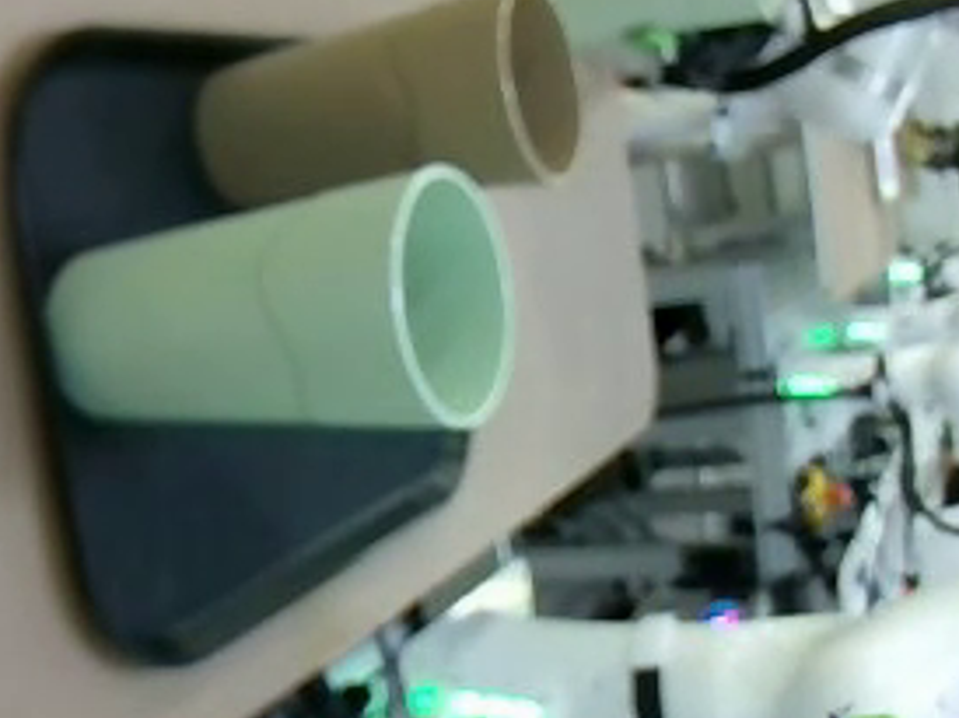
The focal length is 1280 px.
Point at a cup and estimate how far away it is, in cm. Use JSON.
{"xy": [355, 306], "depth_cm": 38.9}
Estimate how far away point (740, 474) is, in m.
2.630
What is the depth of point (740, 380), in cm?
229.3
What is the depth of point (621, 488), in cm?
290.1
